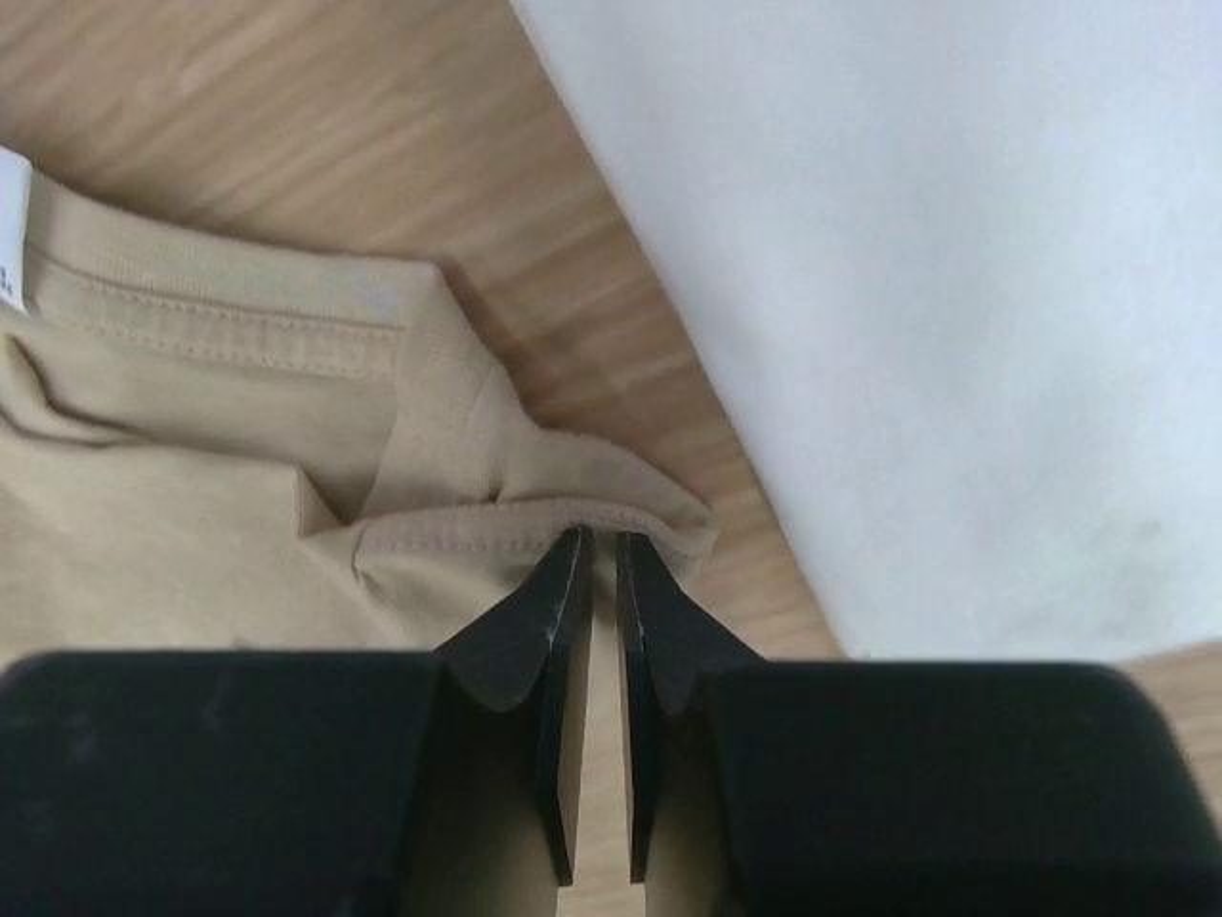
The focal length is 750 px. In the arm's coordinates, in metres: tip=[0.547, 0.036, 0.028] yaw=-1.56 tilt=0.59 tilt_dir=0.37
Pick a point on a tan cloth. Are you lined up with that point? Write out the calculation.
Tan cloth: at (270, 447)
Going straight down, the gripper lands at: (599, 547)
Error right in the image ≈ -0.072 m
Error up in the image ≈ 0.015 m
Image right, in the arm's axes = (cos(yaw), sin(yaw)) = (cos(-1.56), sin(-1.56)) = (0.011, -1.000)
Image up, in the arm's axes = (-sin(yaw), cos(yaw)) = (1.000, 0.011)
Move = error right · image right + error up · image up = -0.072 · (0.011, -1.000) + 0.015 · (1.000, 0.011) = (0.014, 0.072) m
Target = tip + move = (0.547, 0.036) + (0.014, 0.072) = (0.561, 0.108) m
Length of the move = √(0.014² + 0.072²) = 0.073 m
Lined up (within 0.02 m)? 0.073 ≥ 0.02, so no
